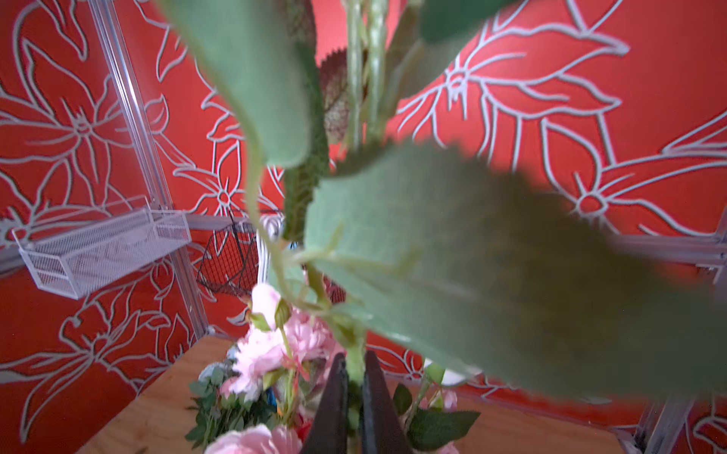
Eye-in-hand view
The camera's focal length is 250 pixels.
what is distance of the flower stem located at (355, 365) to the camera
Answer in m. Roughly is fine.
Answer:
0.08
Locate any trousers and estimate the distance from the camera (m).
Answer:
no trousers visible
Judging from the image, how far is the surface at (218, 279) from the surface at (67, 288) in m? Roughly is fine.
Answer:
0.35
